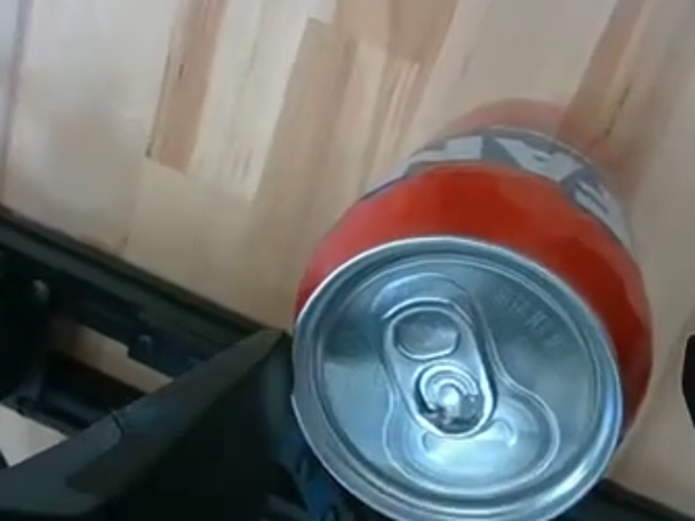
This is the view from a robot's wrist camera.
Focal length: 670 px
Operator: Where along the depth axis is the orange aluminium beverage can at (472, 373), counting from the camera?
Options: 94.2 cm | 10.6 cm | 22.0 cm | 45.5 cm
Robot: 10.6 cm
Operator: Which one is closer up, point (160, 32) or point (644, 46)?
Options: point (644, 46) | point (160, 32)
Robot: point (644, 46)
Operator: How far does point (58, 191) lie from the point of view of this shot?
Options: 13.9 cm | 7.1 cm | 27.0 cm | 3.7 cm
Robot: 27.0 cm
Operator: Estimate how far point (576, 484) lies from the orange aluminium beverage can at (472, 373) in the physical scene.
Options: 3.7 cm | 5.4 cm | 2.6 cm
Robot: 2.6 cm
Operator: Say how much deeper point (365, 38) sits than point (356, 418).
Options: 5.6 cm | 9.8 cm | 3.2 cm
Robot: 9.8 cm
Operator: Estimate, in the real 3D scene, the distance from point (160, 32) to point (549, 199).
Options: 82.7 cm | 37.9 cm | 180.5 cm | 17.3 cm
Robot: 17.3 cm
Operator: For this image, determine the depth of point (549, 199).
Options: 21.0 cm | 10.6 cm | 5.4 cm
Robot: 10.6 cm
